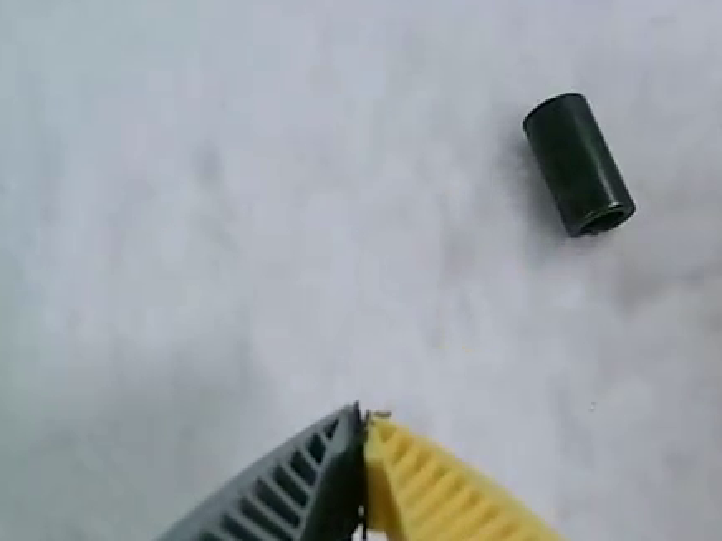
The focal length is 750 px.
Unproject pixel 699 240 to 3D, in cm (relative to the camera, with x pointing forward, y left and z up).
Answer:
(18.8, -8.7, 0.8)

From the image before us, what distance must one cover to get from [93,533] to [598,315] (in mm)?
129

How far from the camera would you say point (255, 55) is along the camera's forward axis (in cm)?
21.5

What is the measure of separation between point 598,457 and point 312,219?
0.093 metres

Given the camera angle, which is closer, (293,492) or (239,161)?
(293,492)

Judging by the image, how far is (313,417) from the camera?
0.177m

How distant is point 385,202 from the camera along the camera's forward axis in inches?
7.73

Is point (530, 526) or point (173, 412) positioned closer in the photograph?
point (530, 526)

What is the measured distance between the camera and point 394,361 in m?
0.181

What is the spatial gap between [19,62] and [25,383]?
92mm

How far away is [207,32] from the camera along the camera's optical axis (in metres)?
0.218

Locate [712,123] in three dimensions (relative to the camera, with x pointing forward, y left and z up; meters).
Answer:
(0.199, -0.095, 0.040)

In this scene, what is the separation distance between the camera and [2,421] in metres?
0.181

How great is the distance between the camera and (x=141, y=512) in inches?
6.76

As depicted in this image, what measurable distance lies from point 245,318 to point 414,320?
4.2cm

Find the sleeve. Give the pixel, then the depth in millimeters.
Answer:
[578,166], 182 millimeters

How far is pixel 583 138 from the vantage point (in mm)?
184

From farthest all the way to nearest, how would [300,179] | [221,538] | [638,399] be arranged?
[300,179], [638,399], [221,538]
